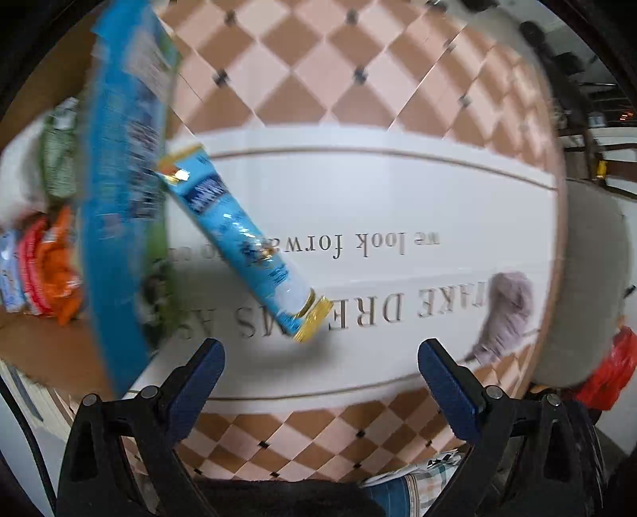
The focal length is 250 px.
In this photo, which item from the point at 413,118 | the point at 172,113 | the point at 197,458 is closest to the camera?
the point at 172,113

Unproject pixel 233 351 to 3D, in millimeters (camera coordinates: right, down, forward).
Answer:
(-79, 73, 193)

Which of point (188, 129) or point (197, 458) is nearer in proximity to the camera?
point (188, 129)

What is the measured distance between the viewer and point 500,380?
0.261m

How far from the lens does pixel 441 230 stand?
200mm

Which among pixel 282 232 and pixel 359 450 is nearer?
pixel 282 232

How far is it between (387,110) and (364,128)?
31mm

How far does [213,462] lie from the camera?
0.219 m

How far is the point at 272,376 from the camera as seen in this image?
203 mm

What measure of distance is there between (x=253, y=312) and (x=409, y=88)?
0.245m

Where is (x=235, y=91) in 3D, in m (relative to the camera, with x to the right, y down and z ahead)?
(-0.072, -0.145, 0.150)

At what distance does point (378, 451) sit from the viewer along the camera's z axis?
24.8cm

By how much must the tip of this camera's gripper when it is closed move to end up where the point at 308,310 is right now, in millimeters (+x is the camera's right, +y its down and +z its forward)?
(-11, -3, 53)

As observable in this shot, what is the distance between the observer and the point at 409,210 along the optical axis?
0.192m

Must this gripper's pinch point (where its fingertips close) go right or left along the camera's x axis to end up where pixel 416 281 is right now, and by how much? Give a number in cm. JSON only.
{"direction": "right", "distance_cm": 8.3}

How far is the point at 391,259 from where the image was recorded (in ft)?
0.648

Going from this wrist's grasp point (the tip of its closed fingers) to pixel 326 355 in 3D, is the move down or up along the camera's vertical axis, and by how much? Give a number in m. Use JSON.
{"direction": "down", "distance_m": 0.043}

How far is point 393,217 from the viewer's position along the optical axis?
0.625ft

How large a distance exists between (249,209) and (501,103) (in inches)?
12.33

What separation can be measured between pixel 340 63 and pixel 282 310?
216 mm

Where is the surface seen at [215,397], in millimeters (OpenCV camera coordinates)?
(-108, 130, 200)

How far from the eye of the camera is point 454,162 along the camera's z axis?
18.9cm

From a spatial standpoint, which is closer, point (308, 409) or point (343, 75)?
point (343, 75)

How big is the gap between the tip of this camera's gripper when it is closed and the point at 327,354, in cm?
8.6

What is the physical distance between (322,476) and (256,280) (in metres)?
0.299

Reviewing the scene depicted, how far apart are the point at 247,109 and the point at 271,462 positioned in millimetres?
379

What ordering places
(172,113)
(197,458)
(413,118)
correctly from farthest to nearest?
(197,458) → (413,118) → (172,113)
